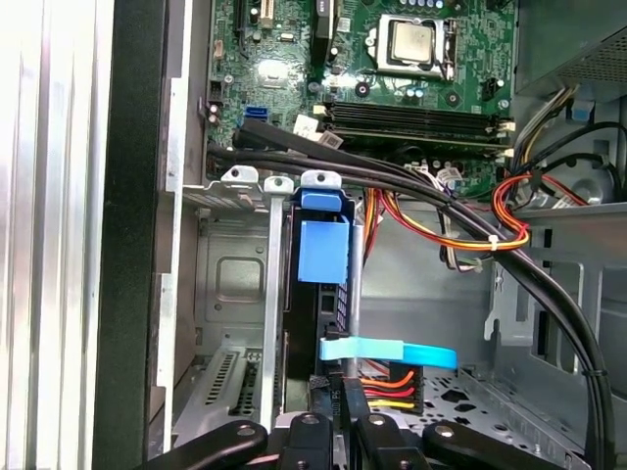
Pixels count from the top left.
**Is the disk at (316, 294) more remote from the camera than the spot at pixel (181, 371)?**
no

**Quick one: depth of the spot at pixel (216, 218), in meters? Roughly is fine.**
0.31 meters

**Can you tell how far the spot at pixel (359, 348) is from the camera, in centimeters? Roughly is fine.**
16 centimeters

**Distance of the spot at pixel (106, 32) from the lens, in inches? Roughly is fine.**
12 inches

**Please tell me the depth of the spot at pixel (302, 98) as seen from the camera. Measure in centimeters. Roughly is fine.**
30 centimeters

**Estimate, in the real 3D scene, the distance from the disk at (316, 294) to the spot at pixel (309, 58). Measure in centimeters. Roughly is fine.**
21 centimeters

